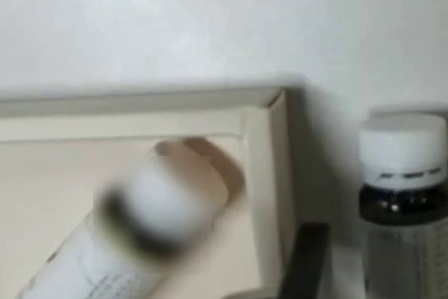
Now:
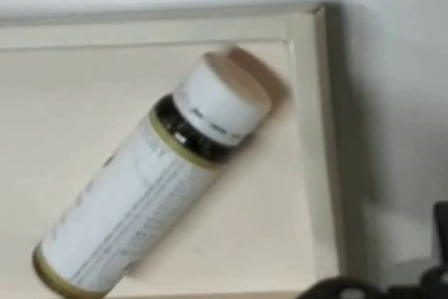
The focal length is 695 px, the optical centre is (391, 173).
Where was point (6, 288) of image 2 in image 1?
out of view
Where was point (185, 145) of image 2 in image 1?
[132, 243]
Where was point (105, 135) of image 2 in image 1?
[53, 225]
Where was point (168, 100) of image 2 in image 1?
[115, 193]
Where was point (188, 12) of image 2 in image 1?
[139, 100]
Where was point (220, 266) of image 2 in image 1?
out of view
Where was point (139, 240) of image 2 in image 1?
out of view
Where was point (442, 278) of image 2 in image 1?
on the gripper
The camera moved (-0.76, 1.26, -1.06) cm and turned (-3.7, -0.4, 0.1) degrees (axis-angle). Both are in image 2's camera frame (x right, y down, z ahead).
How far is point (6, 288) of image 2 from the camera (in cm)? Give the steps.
Same point in image 1: out of view, so can't triangulate
Depth: about 21.4 cm
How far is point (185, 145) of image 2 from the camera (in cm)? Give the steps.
Same point in image 1: (132, 243)
Lens distortion: small
Corrected for the turn = (132, 243) rotated by (3.7, 0.4, -0.1) degrees = (139, 198)
Parallax in y = 198 - 145 = 53 px
Pixels from centre = 198 - 173 = 25 px
Depth = (focal length * move down - pixels from centre * move ahead) / parallax = (695 * 1.26 - 25 * (-1.06)) / 53 = (875.7 - (-26.5)) / 53 = 902.2 / 53 = 17.0 cm
